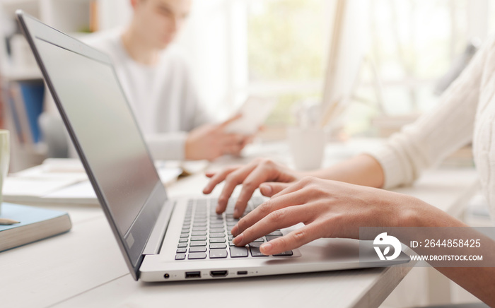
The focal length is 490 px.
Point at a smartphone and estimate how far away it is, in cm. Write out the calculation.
Pixel: (252, 116)
Edges: (230, 133), (274, 99)
Span in the image = sqrt((274 - 230)^2 + (133 - 99)^2) = 56 px
True span ≈ 12.1 cm
Distance from the camera = focal length * true span / span in the image = 490 * 12.1 / 56 = 105.9 cm
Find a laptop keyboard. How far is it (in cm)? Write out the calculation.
Pixel: (216, 232)
Edges: (182, 231), (291, 251)
Span in the image = sqrt((291 - 182)^2 + (251 - 231)^2) = 111 px
True span ≈ 11.0 cm
Distance from the camera = focal length * true span / span in the image = 490 * 11.0 / 111 = 48.6 cm
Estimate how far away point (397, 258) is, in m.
0.44
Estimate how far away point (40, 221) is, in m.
0.55
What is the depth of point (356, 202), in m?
0.47
